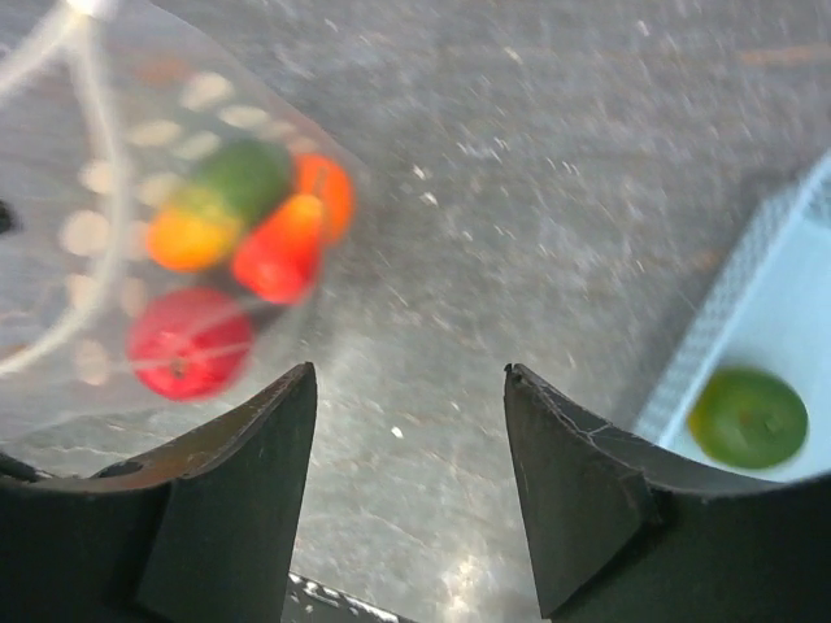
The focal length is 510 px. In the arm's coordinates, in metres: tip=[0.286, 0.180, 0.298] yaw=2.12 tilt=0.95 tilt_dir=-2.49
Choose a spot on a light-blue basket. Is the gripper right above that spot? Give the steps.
Light-blue basket: at (762, 318)
Spot straight below the gripper: (455, 349)
Offset right in the picture ≈ 0.245 m
Offset up in the picture ≈ 0.026 m
Picture right, in the arm's axes = (cos(yaw), sin(yaw)) = (cos(2.12), sin(2.12)) = (-0.522, 0.853)
Picture up, in the arm's axes = (-sin(yaw), cos(yaw)) = (-0.853, -0.522)
Move = offset right × picture right + offset up × picture up = 0.245 × (-0.522, 0.853) + 0.026 × (-0.853, -0.522) = (-0.150, 0.195) m
New position = tip + move = (0.286, 0.180) + (-0.150, 0.195) = (0.136, 0.375) m
Length of the move = √((-0.150)² + 0.195²) = 0.246 m
Lined up (within 0.02 m)? 0.246 ≥ 0.02, so no
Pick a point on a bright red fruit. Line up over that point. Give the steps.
Bright red fruit: at (191, 338)
Spot straight below the gripper: (455, 349)
Offset right in the picture ≈ -0.164 m
Offset up in the picture ≈ 0.009 m
Picture right, in the arm's axes = (cos(yaw), sin(yaw)) = (cos(2.12), sin(2.12)) = (-0.522, 0.853)
Picture up, in the arm's axes = (-sin(yaw), cos(yaw)) = (-0.853, -0.522)
Move = offset right × picture right + offset up × picture up = -0.164 × (-0.522, 0.853) + 0.009 × (-0.853, -0.522) = (0.078, -0.145) m
New position = tip + move = (0.286, 0.180) + (0.078, -0.145) = (0.364, 0.035) m
Length of the move = √(0.078² + (-0.145)²) = 0.165 m
Lined up already (within 0.02 m)? 0.165 ≥ 0.02, so no
